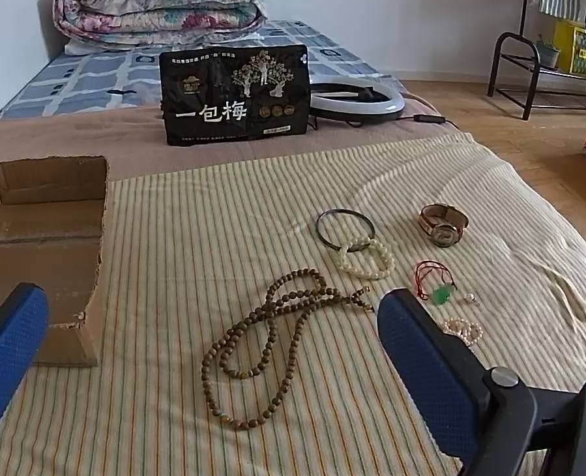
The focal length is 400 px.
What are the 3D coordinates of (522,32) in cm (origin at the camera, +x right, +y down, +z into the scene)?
(123.9, -95.2, 161.9)

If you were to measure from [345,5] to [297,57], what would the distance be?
1.403 metres

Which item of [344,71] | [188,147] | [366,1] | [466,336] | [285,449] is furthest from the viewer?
[366,1]

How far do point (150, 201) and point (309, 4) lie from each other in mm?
1588

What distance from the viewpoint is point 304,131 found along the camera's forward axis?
662mm

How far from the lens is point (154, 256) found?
40.0 cm

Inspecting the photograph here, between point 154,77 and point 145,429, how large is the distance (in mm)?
852

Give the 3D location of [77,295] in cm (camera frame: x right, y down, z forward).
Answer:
(-20.0, 6.0, 34.1)

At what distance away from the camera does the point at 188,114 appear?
1.887 ft

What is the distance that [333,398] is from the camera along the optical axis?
0.300 metres

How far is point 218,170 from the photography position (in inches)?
21.22

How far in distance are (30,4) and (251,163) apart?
973 mm

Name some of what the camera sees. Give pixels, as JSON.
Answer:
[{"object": "long brown bead necklace", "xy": [261, 351]}]

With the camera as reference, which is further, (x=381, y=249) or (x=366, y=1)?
(x=366, y=1)

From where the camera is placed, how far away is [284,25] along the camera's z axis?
1.537 metres

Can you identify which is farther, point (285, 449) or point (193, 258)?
point (193, 258)

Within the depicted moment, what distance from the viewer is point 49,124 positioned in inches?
24.60

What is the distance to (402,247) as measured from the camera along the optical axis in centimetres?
44.6
